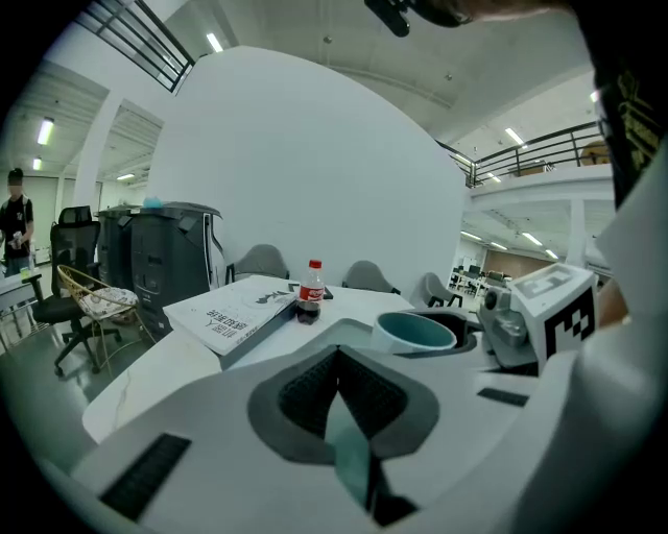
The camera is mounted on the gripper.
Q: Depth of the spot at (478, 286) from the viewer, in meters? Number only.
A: 4.135
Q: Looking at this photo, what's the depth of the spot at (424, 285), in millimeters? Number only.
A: 1496
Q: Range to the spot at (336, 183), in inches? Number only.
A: 53.1
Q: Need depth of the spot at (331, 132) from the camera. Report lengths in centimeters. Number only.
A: 124.0
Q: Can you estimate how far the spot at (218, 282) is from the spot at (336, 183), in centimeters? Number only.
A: 136.7
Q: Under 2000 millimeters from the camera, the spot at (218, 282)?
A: yep
